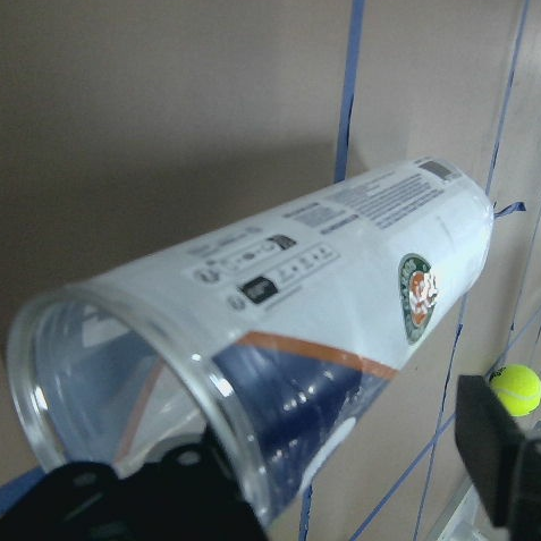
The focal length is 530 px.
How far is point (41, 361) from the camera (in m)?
0.137
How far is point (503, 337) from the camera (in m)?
0.609
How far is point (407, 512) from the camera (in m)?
0.510
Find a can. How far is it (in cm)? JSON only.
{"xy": [261, 330], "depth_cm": 11.8}
